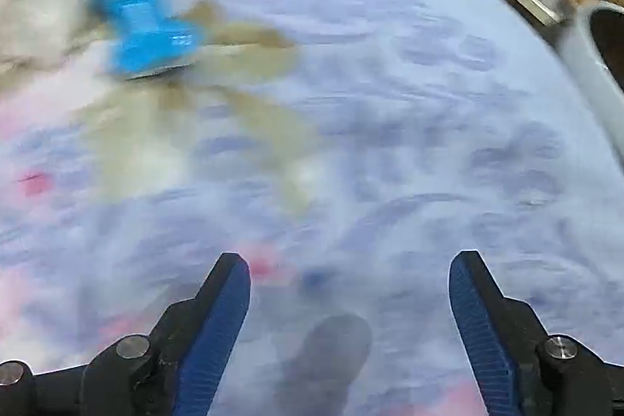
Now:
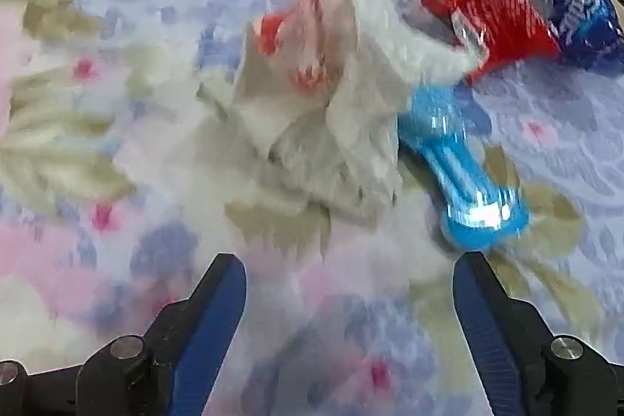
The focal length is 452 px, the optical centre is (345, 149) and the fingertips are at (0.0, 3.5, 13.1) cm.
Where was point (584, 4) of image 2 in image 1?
out of view
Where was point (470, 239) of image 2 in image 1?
[123, 65]
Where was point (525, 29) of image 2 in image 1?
out of view
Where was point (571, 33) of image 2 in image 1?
out of view
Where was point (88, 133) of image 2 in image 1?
out of view
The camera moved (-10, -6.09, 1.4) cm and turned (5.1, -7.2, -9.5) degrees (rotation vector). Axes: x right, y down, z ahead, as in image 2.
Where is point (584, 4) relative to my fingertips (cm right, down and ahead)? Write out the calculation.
Same point in image 1: out of view, so can't triangulate
Depth: about 24.2 cm
Right of the camera: about 14.9 cm
Down from the camera: about -9.0 cm
Offset = (right, down, depth) - fingertips = (14.9, -9.0, 24.2) - (0.0, 3.5, 13.1) = (14.9, -12.5, 11.1) cm
Between the fingers? no
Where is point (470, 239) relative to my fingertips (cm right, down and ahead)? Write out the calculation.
Same point in image 1: (123, 65)
Lens distortion: too large to triangulate
Depth: about 15.3 cm
Right of the camera: about 4.4 cm
Down from the camera: about 3.2 cm
Offset = (right, down, depth) - fingertips = (4.4, 3.2, 15.3) - (0.0, 3.5, 13.1) = (4.4, -0.3, 2.2) cm
Between the fingers? no
